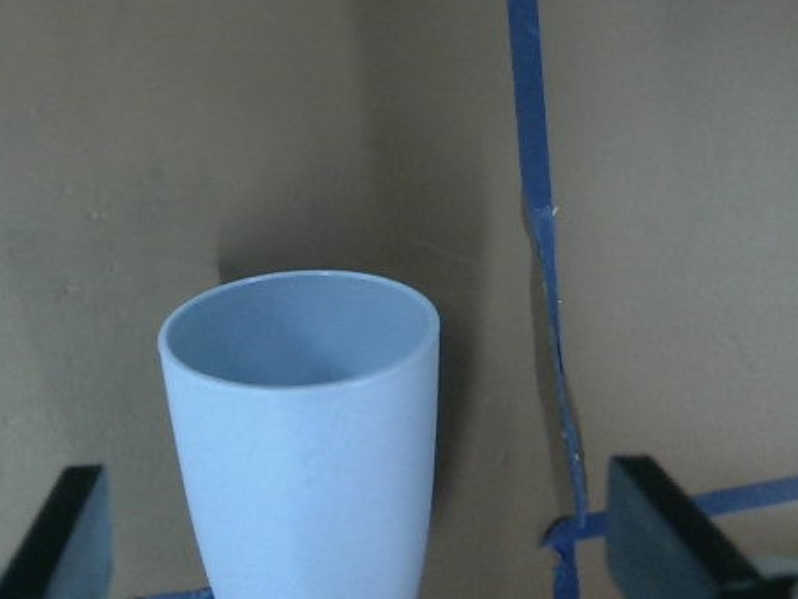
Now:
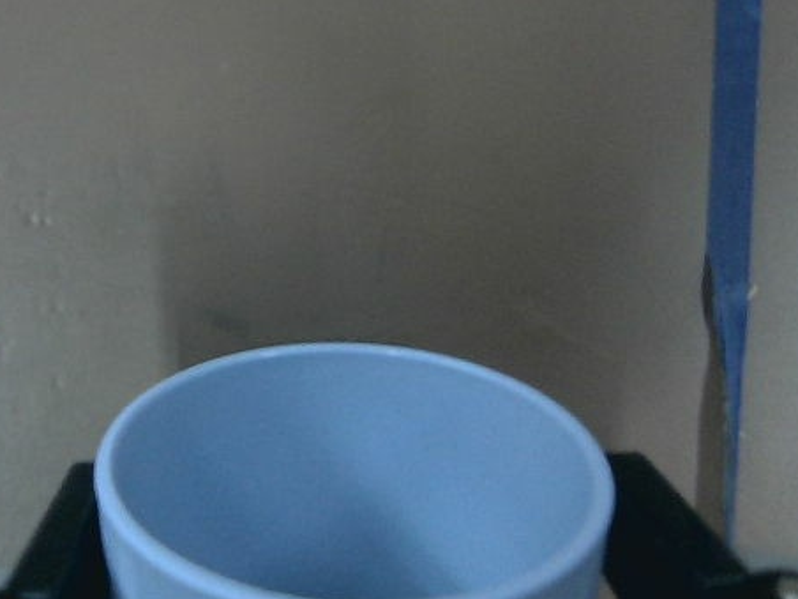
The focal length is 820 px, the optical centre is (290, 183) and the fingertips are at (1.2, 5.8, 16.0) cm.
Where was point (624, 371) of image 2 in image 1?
[479, 269]
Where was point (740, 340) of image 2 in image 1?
[551, 242]
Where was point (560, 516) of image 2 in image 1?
[410, 339]
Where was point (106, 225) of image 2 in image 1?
[139, 214]
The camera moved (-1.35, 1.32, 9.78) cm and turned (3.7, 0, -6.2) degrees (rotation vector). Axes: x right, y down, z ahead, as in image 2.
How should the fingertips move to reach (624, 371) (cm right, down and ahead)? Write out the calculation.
Match in image 1: (479, 269)
Lens distortion: small
With the camera's turn undone = (479, 269) rotated by (-3.7, 0, 6.2) degrees = (467, 343)
Shift in x = 467 - 624 = -157 px
Pixels from centre = 467 - 290 = 177 px
Depth = (focal length * move right - pixels from centre * move ahead) / shift = (820 * (-1.35) - 177 * 9.78) / (-157) = (-1107 - 1731.06) / (-157) = -2838.06 / (-157) = 18.1 cm
Right of the camera = (x - centre x) * depth / focal length = (624 - 290) * 18.1 / 820 = 7.4 cm
Down from the camera = (y - centre y) * depth / focal length = (371 - 183) * 18.1 / 820 = 4.1 cm
From the fingertips = (right, down, depth) - fingertips = (7.4, 4.1, 18.1) - (1.2, 5.8, 16.0) = (6.2, -1.7, 2.1) cm
Between the fingers? no
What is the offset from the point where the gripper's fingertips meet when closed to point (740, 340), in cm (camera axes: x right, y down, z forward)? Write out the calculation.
Match in image 1: (551, 242)
Lens distortion: small
With the camera's turn undone = (551, 242) rotated by (-3.7, 0, 6.2) degrees = (542, 324)
Shift in x = 542 - 740 = -198 px
Pixels from centre = 542 - 290 = 252 px
Depth = (focal length * move right - pixels from centre * move ahead) / shift = (820 * (-1.35) - 252 * 9.78) / (-198) = (-1107 - 2464.56) / (-198) = -3571.56 / (-198) = 18.0 cm
Right of the camera = (x - centre x) * depth / focal length = (740 - 290) * 18.0 / 820 = 9.9 cm
Down from the camera = (y - centre y) * depth / focal length = (340 - 183) * 18.0 / 820 = 3.4 cm
From the fingertips = (right, down, depth) - fingertips = (9.9, 3.4, 18.0) - (1.2, 5.8, 16.0) = (8.7, -2.4, 2.0) cm
Between the fingers? no
